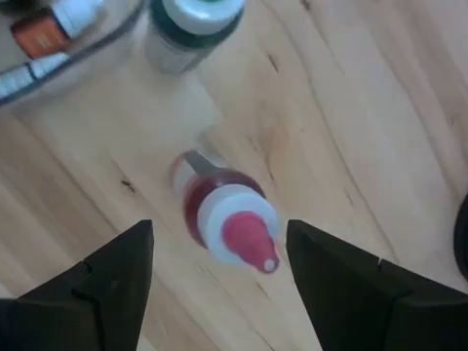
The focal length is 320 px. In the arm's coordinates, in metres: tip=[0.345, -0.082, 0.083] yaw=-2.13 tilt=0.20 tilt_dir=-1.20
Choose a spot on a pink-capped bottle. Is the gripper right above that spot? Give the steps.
Pink-capped bottle: at (228, 216)
Spot straight below the gripper: (220, 230)
Offset right in the picture ≈ 0.003 m
Offset up in the picture ≈ 0.004 m
Picture right, in the arm's axes = (cos(yaw), sin(yaw)) = (cos(-2.13), sin(-2.13)) = (-0.531, -0.848)
Picture up, in the arm's axes = (-sin(yaw), cos(yaw)) = (0.848, -0.531)
Move = offset right * picture right + offset up * picture up = 0.003 * (-0.531, -0.848) + 0.004 * (0.848, -0.531) = (0.002, -0.005) m
Goal = tip + move = (0.345, -0.082) + (0.002, -0.005) = (0.347, -0.087) m
Distance to move = sqrt(0.002^2 + (-0.005)^2) = 0.005 m
Lined up (within 0.02 m)? 0.005 < 0.02, so yes
